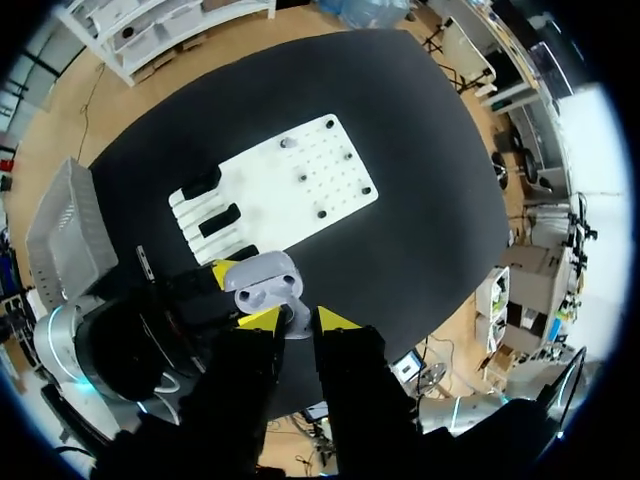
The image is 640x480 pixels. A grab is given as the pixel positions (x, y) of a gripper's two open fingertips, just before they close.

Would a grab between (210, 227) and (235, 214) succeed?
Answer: No

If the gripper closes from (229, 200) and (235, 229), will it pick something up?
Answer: Yes

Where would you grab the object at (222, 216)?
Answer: [[216, 207], [229, 233]]

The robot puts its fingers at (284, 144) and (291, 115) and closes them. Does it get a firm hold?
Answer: No

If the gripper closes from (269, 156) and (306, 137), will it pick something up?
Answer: Yes

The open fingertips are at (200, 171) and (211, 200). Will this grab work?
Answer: Yes

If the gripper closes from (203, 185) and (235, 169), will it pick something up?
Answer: No

